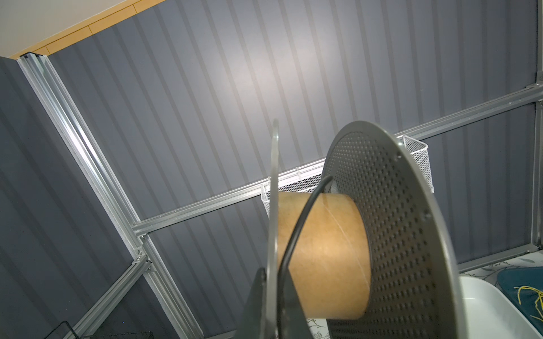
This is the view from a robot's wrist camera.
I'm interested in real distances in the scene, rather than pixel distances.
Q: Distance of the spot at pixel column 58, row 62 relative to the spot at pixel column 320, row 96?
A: Approximately 665 millimeters
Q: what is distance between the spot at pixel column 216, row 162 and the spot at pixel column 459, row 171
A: Approximately 709 millimeters
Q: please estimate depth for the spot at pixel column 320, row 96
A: Approximately 500 millimeters
